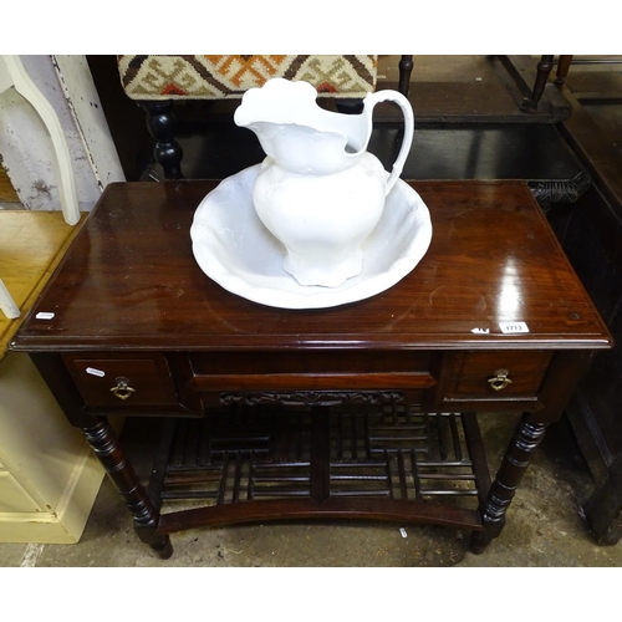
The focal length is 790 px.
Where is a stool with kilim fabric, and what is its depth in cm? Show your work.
Pixel: (232, 85)
Opposite edges: (129, 97), (376, 67)
Span in pixels = sqrt((376 - 129)^2 + (97 - 67)^2) = 249 px
Real span: about 44.8 cm
Depth = focal length * real span / span in pixels = 790 * 44.8 / 249 = 142.1 cm
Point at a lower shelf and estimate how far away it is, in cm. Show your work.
Pixel: (319, 467)
Opposite edges: (152, 472), (485, 464)
Span in pixels = sqrt((485 - 152)^2 + (472 - 464)^2) = 333 px
Real span: about 73.5 cm
Depth = focal length * real span / span in pixels = 790 * 73.5 / 333 = 174.4 cm
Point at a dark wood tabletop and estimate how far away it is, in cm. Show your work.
Pixel: (421, 310)
Opposite edges: (47, 290), (580, 285)
Span in pixels = sqrt((580 - 47)^2 + (290 - 285)^2) = 533 px
Real span: about 83.2 cm
Depth = focal length * real span / span in pixels = 790 * 83.2 / 533 = 123.3 cm
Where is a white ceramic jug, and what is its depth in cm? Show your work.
Pixel: (319, 176)
Opposite edges: (301, 83), (338, 283)
Span in pixels = sqrt((338 - 301)^2 + (283 - 83)^2) = 203 px
Real span: about 29.3 cm
Depth = focal length * real span / span in pixels = 790 * 29.3 / 203 = 114.0 cm
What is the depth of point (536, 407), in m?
1.262
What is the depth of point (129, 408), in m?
1.278
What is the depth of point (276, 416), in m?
1.844
